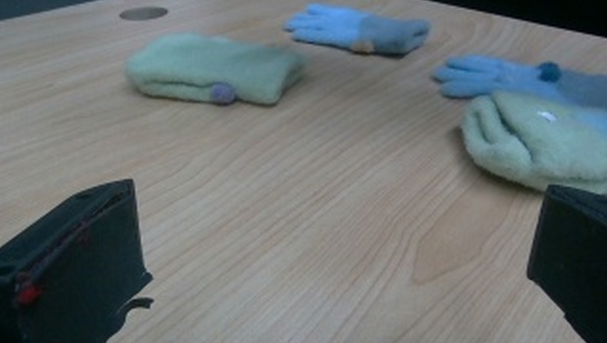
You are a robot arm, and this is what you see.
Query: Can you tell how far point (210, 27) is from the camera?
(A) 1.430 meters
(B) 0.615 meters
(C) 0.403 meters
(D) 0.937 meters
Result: C
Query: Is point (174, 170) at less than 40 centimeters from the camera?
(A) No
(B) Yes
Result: B
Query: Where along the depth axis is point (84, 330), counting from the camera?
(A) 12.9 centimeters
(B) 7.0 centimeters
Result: B
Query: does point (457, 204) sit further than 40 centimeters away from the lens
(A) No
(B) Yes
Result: A
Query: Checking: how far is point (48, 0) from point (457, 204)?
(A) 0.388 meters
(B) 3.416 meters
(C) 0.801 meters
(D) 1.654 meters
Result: D
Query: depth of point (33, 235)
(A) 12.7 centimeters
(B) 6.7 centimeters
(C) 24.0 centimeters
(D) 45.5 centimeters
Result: B
